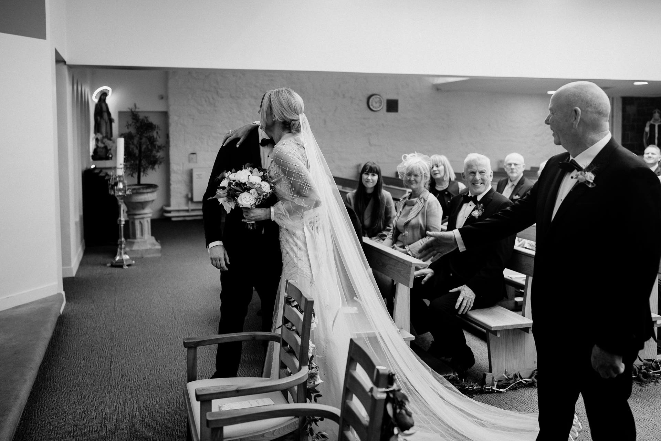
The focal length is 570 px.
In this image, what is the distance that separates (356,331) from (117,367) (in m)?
1.81

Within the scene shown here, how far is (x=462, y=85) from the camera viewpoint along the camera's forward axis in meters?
11.3

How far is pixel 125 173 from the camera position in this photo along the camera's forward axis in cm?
1058

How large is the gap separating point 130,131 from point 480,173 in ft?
27.9

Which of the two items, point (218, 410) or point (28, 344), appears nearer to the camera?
point (218, 410)

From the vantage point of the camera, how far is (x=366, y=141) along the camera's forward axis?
1190 cm

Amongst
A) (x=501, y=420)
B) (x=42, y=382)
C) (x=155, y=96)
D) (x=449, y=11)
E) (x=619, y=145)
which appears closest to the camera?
(x=619, y=145)

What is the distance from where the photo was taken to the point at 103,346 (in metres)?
4.04

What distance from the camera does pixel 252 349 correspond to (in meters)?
3.99

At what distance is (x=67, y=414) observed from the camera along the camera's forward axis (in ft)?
9.74

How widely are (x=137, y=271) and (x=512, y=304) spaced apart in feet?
14.1

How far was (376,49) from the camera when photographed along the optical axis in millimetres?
5922

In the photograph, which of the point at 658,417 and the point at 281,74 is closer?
the point at 658,417

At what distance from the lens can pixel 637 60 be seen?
21.8 feet

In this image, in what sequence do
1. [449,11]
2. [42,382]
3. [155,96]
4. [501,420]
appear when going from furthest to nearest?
[155,96], [449,11], [42,382], [501,420]

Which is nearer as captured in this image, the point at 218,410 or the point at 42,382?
the point at 218,410

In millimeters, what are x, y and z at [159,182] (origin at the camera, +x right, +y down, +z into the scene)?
(-3347, -740, 11141)

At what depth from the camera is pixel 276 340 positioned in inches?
95.4

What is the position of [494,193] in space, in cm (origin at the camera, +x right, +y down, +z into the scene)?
(104, -17, 358)

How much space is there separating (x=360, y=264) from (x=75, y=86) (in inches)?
213

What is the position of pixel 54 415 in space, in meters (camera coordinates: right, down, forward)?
(-1.44, 1.02, 2.96)

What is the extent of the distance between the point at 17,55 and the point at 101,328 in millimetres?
2162

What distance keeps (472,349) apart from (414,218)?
1.06m
